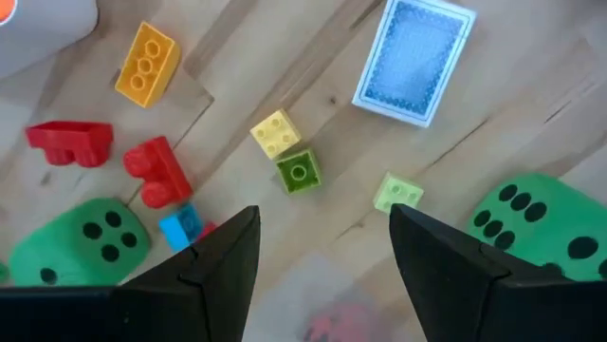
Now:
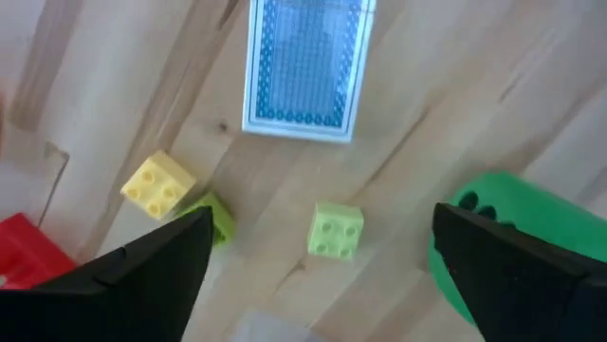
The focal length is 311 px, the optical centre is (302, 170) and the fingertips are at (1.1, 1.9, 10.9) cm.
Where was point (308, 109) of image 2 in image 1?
[404, 97]
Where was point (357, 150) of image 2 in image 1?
[429, 137]
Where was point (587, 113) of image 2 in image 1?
out of view
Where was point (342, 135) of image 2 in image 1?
[424, 120]
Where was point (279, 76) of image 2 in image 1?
[388, 70]
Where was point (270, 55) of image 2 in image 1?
[387, 54]
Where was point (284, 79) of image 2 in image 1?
[391, 72]
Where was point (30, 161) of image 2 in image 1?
[185, 98]
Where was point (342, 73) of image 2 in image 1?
[434, 76]
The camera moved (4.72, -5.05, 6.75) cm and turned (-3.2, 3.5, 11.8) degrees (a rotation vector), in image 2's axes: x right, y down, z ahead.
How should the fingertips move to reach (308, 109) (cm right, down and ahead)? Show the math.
Same point in image 1: (404, 97)
Lens distortion: small
With the camera's turn undone = (404, 97) rotated by (3.2, -3.5, -11.8) degrees = (366, 62)
Parallax in x = 366 - 308 = 58 px
Pixels from centre = 366 - 302 = 64 px
Depth = (focal length × move right - pixels from centre × move ahead) / parallax = (311 × 4.72 - 64 × 6.75) / 58 = (1467.92 - 432) / 58 = 1035.92 / 58 = 17.9 cm
Right of the camera = (x - centre x) × depth / focal length = (308 - 302) × 17.9 / 311 = 0.3 cm
Down from the camera = (y - centre y) × depth / focal length = (109 - 170) × 17.9 / 311 = -3.5 cm
Offset = (right, down, depth) - fingertips = (0.3, -3.5, 17.9) - (1.1, 1.9, 10.9) = (-0.8, -5.4, 7.0) cm
Is that point where the fingertips would close? no
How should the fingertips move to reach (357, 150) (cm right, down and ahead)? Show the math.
Same point in image 1: (429, 137)
Lens distortion: small
With the camera's turn undone = (429, 137) rotated by (3.2, -3.5, -11.8) degrees = (398, 97)
Parallax in y = 97 - 150 = -53 px
Pixels from centre = 97 - 170 = -73 px
Depth = (focal length × move down - pixels from centre × move ahead) / parallax = (311 × (-5.05) - (-73) × 6.75) / (-53) = (-1570.55 - (-492.75)) / (-53) = -1077.8 / (-53) = 20.3 cm
Right of the camera = (x - centre x) × depth / focal length = (357 - 302) × 20.3 / 311 = 3.6 cm
Down from the camera = (y - centre y) × depth / focal length = (150 - 170) × 20.3 / 311 = -1.3 cm
Offset = (right, down, depth) - fingertips = (3.6, -1.3, 20.3) - (1.1, 1.9, 10.9) = (2.5, -3.2, 9.4) cm
Is that point where the fingertips would close? no
